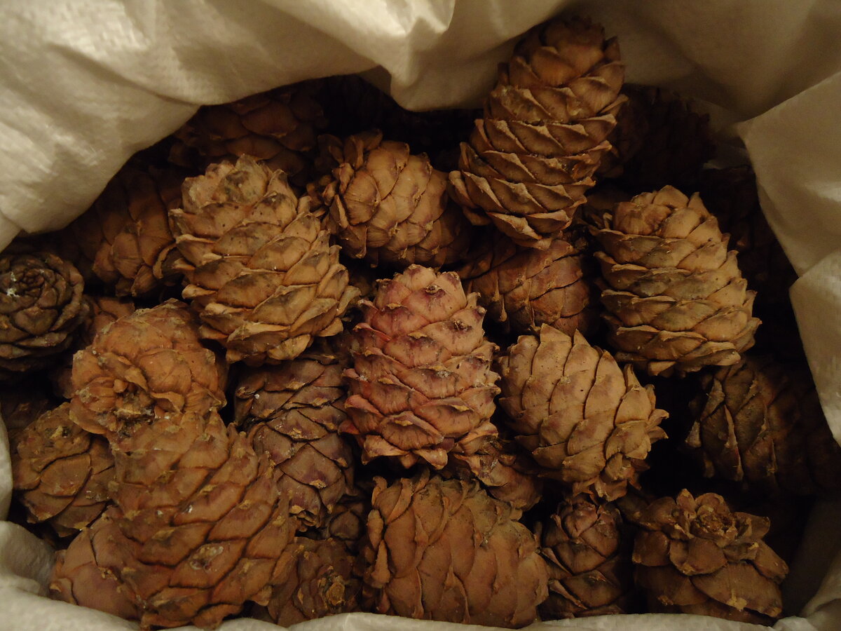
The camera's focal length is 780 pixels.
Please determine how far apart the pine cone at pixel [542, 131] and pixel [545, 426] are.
4.2 inches
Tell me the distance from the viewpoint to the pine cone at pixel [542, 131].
10.7 inches
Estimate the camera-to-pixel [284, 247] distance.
10.5 inches
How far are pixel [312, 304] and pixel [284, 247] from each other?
0.9 inches
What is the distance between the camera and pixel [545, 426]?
11.3 inches
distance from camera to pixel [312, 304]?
10.9 inches
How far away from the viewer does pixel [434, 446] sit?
10.8 inches
